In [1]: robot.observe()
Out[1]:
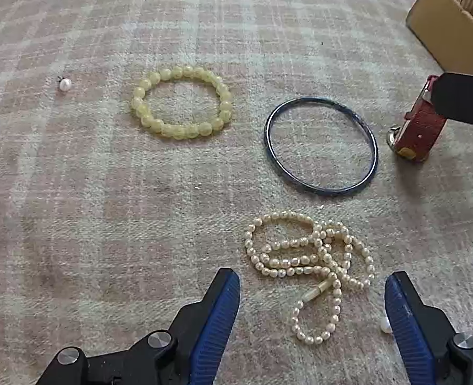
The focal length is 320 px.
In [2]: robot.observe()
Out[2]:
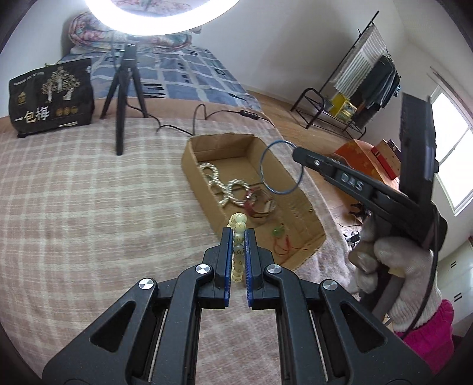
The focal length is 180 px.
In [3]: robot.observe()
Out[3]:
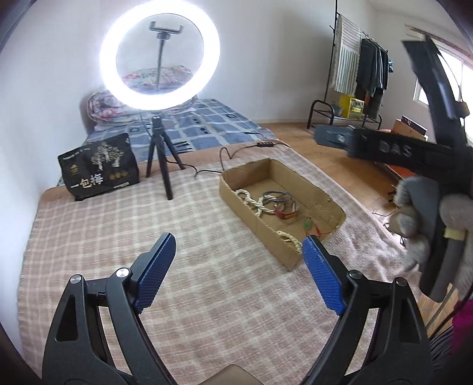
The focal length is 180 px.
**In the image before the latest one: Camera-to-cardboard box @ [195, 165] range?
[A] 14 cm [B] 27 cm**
B

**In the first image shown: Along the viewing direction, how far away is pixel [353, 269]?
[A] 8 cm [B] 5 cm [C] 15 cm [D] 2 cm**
C

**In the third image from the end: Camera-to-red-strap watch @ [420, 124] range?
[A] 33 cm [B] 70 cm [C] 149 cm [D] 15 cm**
D

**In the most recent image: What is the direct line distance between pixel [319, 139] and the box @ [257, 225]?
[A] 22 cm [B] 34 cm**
A

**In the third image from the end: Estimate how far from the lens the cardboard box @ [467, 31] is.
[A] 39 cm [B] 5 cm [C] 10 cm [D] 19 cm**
D

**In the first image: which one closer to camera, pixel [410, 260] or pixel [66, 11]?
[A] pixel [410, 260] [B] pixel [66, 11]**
A

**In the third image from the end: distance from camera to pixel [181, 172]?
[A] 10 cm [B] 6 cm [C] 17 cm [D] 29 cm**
C

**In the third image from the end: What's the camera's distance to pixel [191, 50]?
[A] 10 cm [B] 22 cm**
B

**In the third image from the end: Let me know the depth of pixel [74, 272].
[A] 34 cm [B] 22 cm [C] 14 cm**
C

